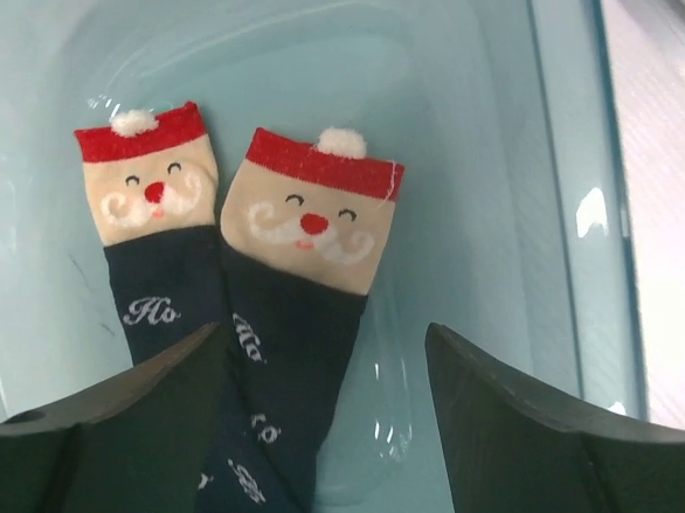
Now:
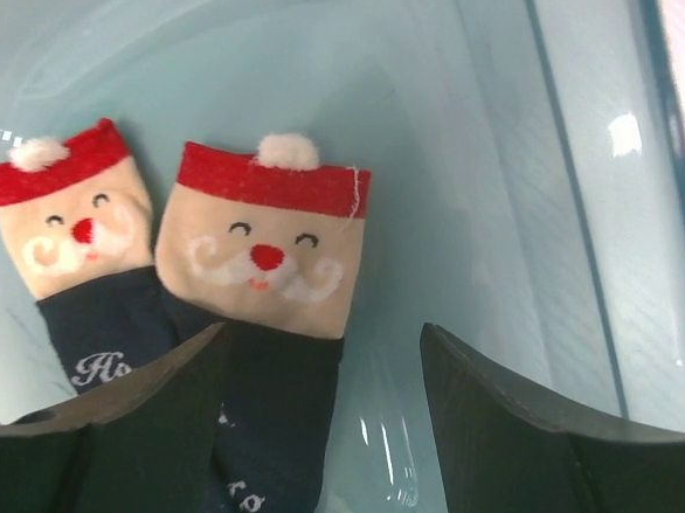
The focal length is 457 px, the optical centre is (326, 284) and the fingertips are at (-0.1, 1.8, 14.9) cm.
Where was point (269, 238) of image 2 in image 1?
[318, 209]
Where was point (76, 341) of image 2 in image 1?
[132, 285]
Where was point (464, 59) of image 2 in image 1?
[487, 88]
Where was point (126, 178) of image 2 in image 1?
[201, 151]
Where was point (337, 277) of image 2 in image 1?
[368, 246]
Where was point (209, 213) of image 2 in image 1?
[271, 185]
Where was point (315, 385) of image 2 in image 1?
[338, 331]
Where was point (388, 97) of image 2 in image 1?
[426, 111]
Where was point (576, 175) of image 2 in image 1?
[562, 204]
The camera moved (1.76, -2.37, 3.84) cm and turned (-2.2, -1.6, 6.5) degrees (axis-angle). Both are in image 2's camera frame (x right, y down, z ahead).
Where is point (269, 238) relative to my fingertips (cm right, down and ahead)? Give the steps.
Same point in image 1: (318, 209)
Lens distortion: small
With the camera's turn undone = (318, 209) rotated by (2.2, 1.6, -6.5) degrees = (321, 192)
Parallax in x = 321 - 269 = 52 px
Pixels from centre = 321 - 326 = -5 px
Depth = (focal length * move right - pixels from centre * move ahead) / parallax = (457 * 1.76 - (-5) * 3.84) / 52 = (804.32 - (-19.2)) / 52 = 823.52 / 52 = 15.8 cm
Right of the camera = (x - centre x) * depth / focal length = (269 - 326) * 15.8 / 457 = -2.0 cm
Down from the camera = (y - centre y) * depth / focal length = (238 - 284) * 15.8 / 457 = -1.6 cm
From the fingertips = (right, down, depth) - fingertips = (-2.0, -1.6, 15.8) - (-0.1, 1.8, 14.9) = (-1.9, -3.4, 0.9) cm
Is that point where the fingertips would close? no
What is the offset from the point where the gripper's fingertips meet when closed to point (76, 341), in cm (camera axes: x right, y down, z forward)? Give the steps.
Same point in image 1: (132, 285)
Lens distortion: small
With the camera's turn undone = (132, 285) rotated by (2.2, 1.6, -6.5) degrees = (147, 289)
Parallax in x = 147 - 76 = 71 px
Pixels from centre = 147 - 326 = -179 px
Depth = (focal length * move right - pixels from centre * move ahead) / parallax = (457 * 1.76 - (-179) * 3.84) / 71 = (804.32 - (-687.36)) / 71 = 1491.68 / 71 = 21.0 cm
Right of the camera = (x - centre x) * depth / focal length = (76 - 326) * 21.0 / 457 = -11.5 cm
Down from the camera = (y - centre y) * depth / focal length = (341 - 284) * 21.0 / 457 = 2.6 cm
From the fingertips = (right, down, depth) - fingertips = (-11.5, 2.6, 21.0) - (-0.1, 1.8, 14.9) = (-11.4, 0.8, 6.1) cm
Is that point where the fingertips would close? no
